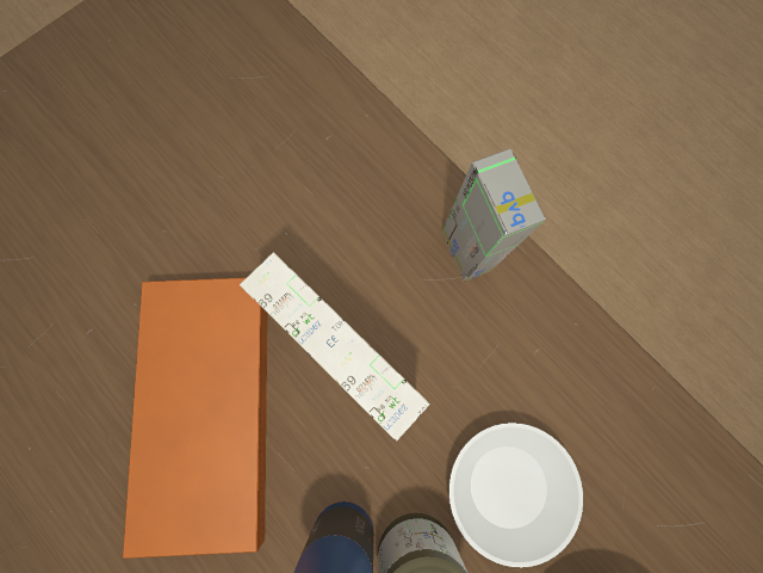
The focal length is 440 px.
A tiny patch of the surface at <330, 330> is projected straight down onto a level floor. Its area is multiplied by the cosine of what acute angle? about 0°
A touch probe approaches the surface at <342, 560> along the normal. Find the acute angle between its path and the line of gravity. about 66°
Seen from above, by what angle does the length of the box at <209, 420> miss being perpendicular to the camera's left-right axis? about 5°
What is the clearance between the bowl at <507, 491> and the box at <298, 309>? about 2 inches
